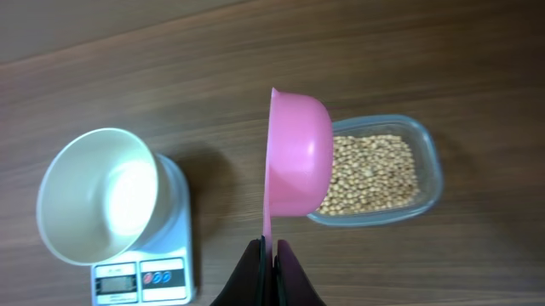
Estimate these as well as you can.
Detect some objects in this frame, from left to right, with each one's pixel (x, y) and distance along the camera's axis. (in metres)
white bowl: [105, 194], 0.403 m
digital kitchen scale: [158, 273], 0.378 m
clear plastic container: [428, 172], 0.302 m

